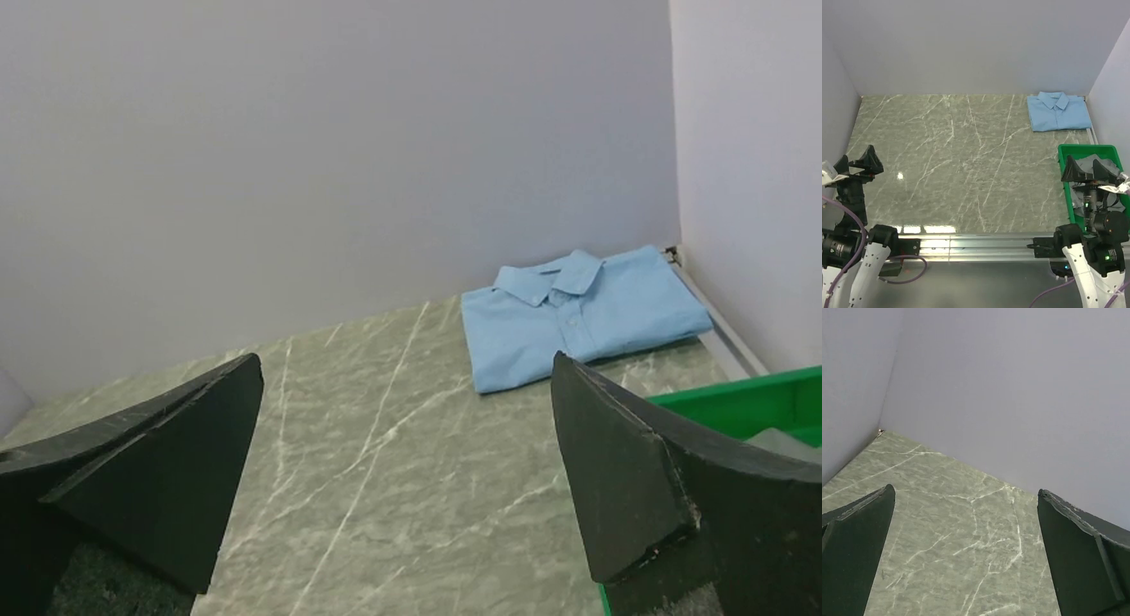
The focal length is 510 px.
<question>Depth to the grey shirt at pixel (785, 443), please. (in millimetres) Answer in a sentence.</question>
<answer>It's about 421 mm away.</answer>
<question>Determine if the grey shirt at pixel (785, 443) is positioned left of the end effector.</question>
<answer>No</answer>
